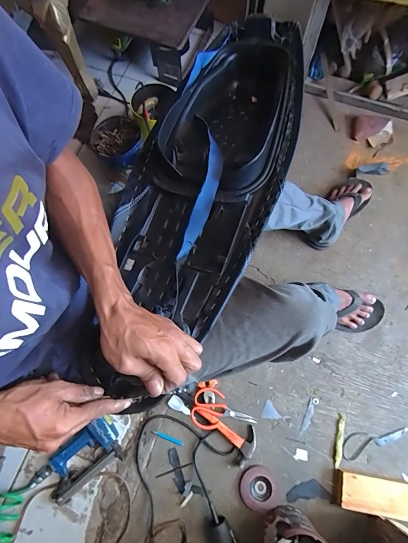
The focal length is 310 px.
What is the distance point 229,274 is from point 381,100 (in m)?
1.020

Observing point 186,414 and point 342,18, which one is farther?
point 342,18

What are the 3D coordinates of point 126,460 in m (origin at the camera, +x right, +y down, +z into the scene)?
(-0.199, 0.485, 0.783)

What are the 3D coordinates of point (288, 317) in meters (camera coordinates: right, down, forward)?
(0.122, 0.066, 0.439)

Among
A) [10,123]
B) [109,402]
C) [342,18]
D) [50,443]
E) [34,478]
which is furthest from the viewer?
[342,18]

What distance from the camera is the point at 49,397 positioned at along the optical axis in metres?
0.356

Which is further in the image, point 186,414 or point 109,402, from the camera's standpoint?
point 186,414

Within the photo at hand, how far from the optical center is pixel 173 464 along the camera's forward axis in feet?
2.580

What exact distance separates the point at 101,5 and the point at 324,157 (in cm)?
81.6

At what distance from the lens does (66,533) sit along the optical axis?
28.88 inches

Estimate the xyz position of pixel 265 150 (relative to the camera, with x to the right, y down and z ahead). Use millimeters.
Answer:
(97, -191, 484)

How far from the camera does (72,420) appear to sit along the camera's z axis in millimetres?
363

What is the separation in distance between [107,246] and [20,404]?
20.3cm

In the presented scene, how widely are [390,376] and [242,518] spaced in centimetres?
53.5

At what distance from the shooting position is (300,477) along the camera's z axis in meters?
0.769

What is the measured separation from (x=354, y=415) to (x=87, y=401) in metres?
0.728

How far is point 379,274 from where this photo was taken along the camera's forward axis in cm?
92.5

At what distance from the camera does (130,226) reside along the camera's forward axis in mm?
521

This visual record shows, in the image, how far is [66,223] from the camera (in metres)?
0.385

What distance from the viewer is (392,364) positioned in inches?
33.53

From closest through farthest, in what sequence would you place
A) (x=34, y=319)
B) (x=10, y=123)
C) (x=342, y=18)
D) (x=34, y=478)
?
(x=10, y=123) → (x=34, y=319) → (x=34, y=478) → (x=342, y=18)

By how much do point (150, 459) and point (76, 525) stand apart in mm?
221

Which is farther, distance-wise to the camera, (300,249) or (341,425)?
(300,249)
